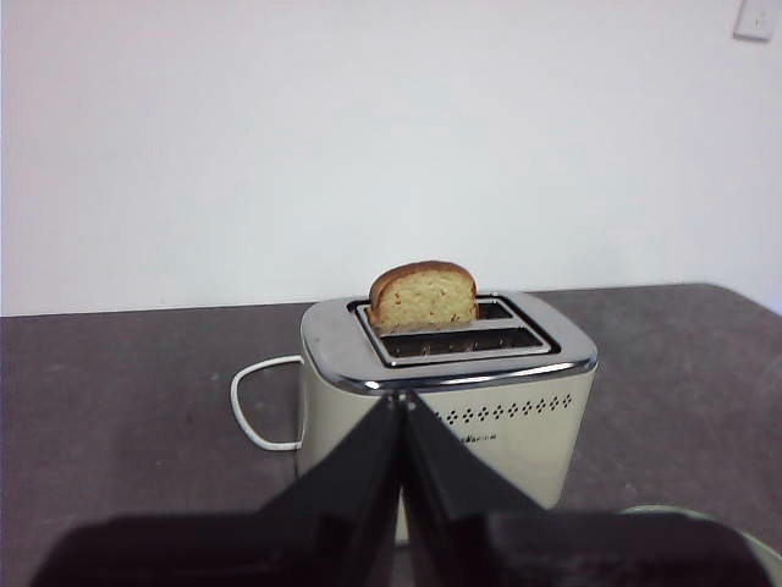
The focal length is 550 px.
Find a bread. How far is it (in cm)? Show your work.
Position in the image: (428, 294)
Edge pixels: (370, 301), (475, 288)
Size in pixels = sqrt((475 - 370)^2 + (301 - 288)^2) = 106 px
True size: about 9.7 cm
Depth = focal length * true size / size in pixels = 550 * 9.7 / 106 = 50.3 cm
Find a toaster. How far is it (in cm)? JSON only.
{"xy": [506, 376], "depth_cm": 42.9}
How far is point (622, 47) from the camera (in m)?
0.894
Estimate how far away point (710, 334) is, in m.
0.926
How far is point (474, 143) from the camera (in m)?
0.891
